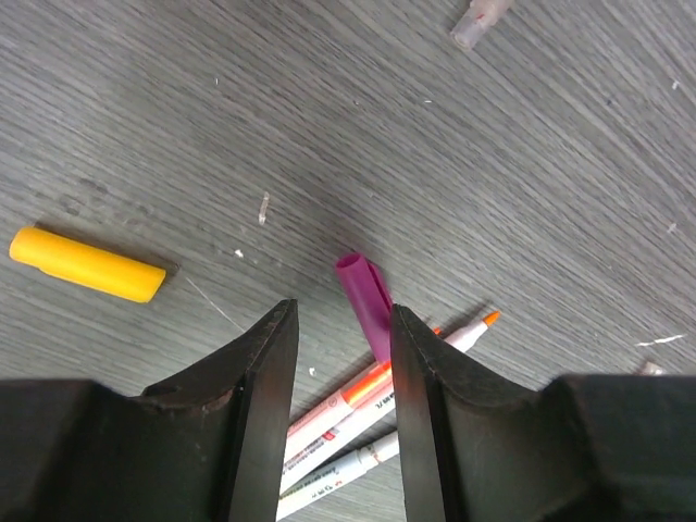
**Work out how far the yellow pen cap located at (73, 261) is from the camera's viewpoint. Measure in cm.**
Its depth is about 12.7 centimetres.

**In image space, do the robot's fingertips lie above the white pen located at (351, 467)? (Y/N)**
Y.

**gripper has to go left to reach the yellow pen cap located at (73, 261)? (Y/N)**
Y.

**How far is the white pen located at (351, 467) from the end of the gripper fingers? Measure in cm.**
7.5 centimetres from the fingertips.

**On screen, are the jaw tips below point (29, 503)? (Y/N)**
N.

